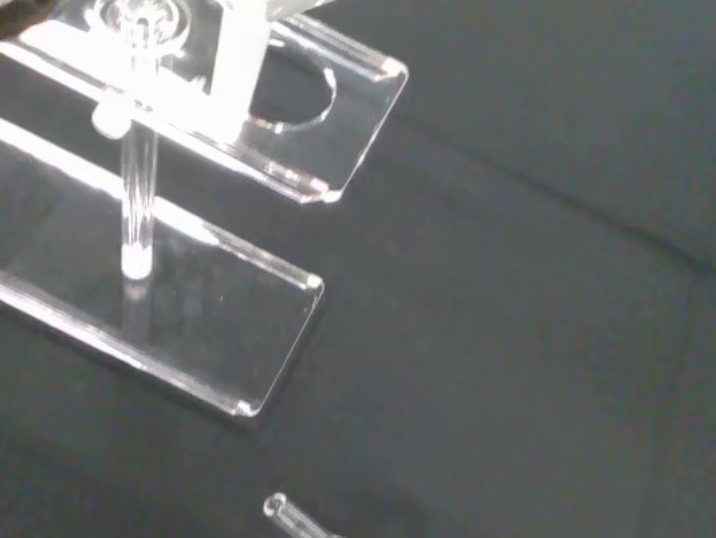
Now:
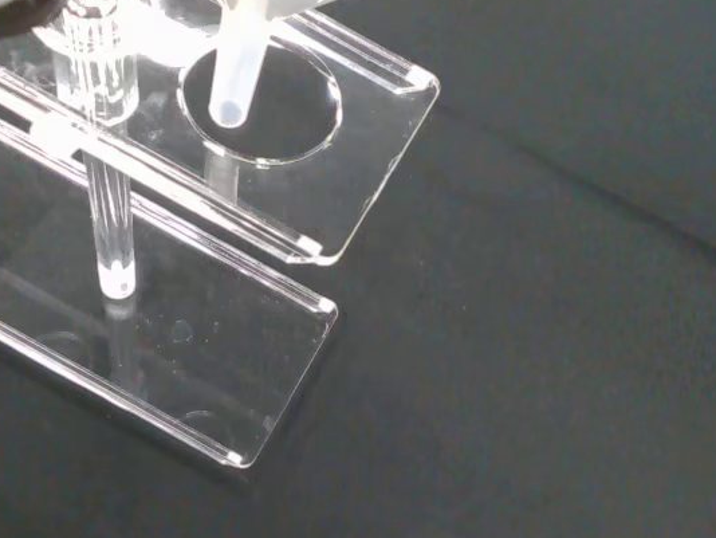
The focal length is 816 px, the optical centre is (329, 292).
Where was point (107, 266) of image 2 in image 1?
[130, 245]
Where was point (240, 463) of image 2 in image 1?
[247, 413]
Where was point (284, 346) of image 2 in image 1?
[280, 317]
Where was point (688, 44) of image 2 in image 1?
[610, 64]
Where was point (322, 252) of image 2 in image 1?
[329, 189]
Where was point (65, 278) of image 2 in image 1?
[88, 263]
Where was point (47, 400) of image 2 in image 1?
[79, 364]
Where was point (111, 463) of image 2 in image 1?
[137, 414]
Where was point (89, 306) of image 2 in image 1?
[108, 286]
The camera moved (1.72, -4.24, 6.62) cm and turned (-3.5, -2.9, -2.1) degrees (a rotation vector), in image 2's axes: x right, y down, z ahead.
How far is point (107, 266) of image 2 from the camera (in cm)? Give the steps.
Match in image 1: (130, 245)
Lens distortion: small
With the camera's turn undone = (130, 245) rotated by (3.5, 2.9, 2.1) degrees = (175, 189)
Shift in y = 189 - 266 = -77 px
Pixels from centre = 189 - 292 = -103 px
Depth = (focal length · move down - pixels from centre · move ahead) / shift = (816 · (-4.24) - (-103) · 6.62) / (-77) = (-3459.84 - (-681.86)) / (-77) = -2777.98 / (-77) = 36.1 cm
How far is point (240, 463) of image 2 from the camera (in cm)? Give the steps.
Match in image 1: (247, 413)
Lens distortion: small
With the camera's turn undone = (247, 413) rotated by (3.5, 2.9, 2.1) degrees = (286, 360)
Shift in y = 360 - 463 = -103 px
Pixels from centre = 360 - 292 = 68 px
Depth = (focal length · move down - pixels from centre · move ahead) / shift = (816 · (-4.24) - 68 · 6.62) / (-103) = (-3459.84 - 450.16) / (-103) = -3910 / (-103) = 38.0 cm
